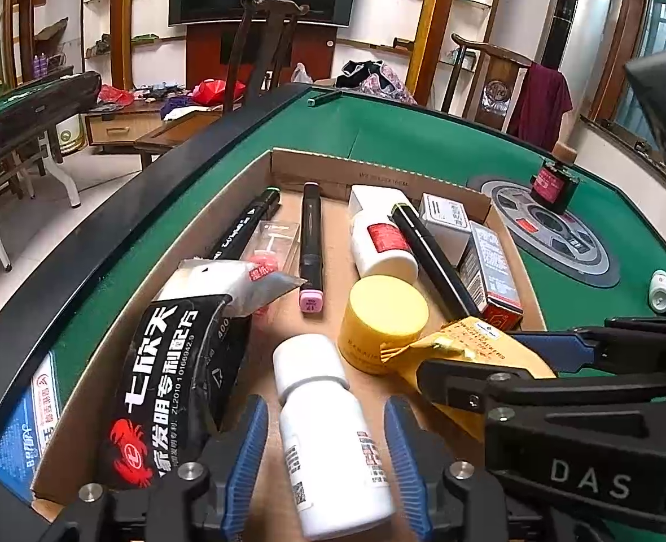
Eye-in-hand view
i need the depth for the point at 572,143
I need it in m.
1.722 m

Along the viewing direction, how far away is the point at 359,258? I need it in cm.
20.1 cm

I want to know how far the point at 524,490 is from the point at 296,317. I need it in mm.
145 mm

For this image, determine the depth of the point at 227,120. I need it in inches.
17.3 in

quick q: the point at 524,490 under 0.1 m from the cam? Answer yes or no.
yes

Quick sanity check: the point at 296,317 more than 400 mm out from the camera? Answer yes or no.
no

